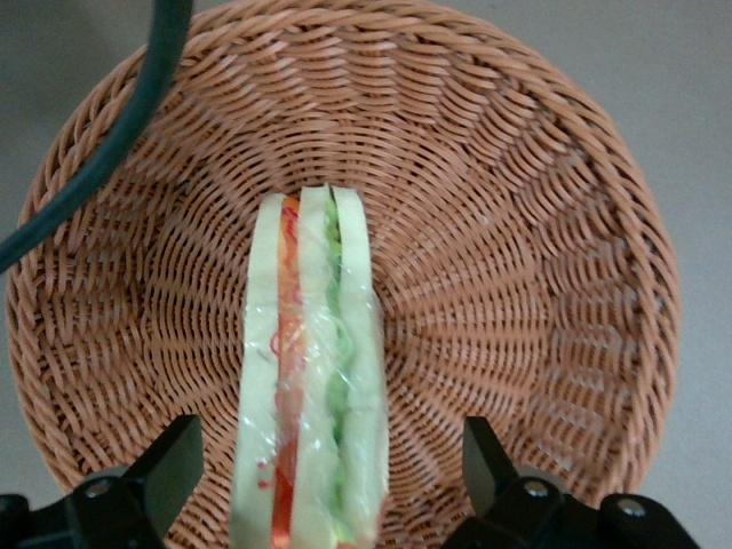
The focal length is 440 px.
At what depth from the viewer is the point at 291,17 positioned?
17.5 centimetres

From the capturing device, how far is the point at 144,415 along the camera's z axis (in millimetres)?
241

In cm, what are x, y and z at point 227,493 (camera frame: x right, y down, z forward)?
(-7.9, 11.9, 24.6)

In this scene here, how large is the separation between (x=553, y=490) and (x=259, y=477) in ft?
0.284

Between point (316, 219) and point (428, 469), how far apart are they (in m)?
0.149

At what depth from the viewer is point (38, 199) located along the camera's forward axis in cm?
19.3

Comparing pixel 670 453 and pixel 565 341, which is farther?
pixel 670 453

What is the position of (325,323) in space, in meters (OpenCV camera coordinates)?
(-0.016, 0.016, 0.166)

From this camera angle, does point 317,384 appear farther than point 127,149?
No

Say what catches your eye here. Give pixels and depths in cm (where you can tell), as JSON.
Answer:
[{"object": "clear-wrapped triangular sandwich", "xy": [311, 378]}, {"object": "round woven wicker basket", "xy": [536, 229], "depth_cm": 22.0}]

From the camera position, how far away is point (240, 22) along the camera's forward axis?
17.6cm

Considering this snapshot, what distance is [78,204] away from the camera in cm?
19.4

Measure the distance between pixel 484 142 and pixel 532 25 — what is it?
7.1 centimetres

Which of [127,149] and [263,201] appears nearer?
[127,149]

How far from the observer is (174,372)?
0.797ft

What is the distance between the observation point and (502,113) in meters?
0.191

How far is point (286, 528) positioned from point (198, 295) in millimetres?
140

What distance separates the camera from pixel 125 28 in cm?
23.4
